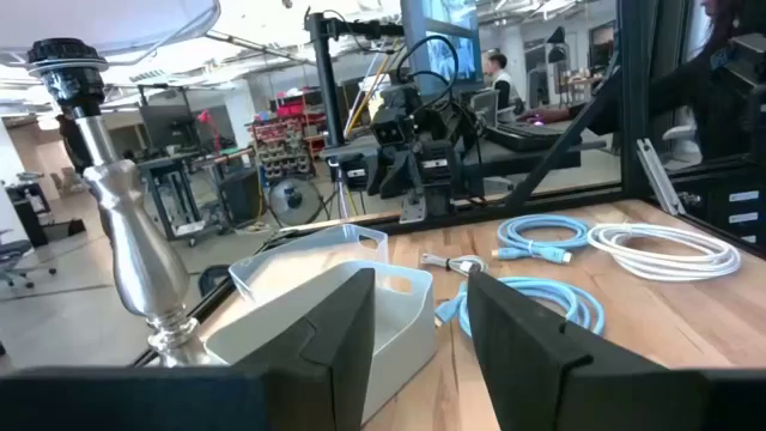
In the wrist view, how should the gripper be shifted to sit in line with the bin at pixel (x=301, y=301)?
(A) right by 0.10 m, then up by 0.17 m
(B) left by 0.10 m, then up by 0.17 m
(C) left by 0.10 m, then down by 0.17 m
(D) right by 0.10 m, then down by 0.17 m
C
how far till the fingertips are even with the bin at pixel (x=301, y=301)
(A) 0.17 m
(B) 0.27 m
B
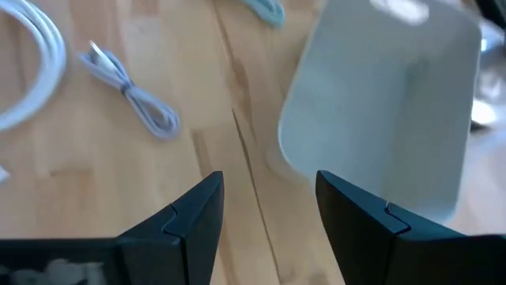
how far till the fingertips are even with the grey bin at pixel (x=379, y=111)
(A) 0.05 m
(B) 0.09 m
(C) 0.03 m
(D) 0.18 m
D
